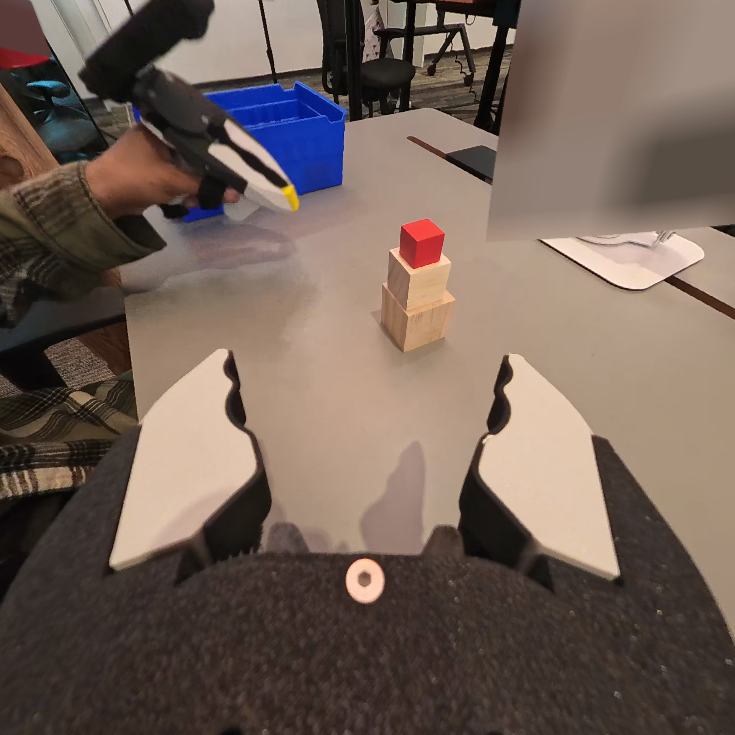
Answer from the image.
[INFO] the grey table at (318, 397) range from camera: 0.28 metres
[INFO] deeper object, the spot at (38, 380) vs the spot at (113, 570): the spot at (38, 380)
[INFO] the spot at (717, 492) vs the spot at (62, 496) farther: the spot at (62, 496)
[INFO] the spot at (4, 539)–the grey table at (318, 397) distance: 0.26 metres
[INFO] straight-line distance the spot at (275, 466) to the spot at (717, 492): 0.33 metres
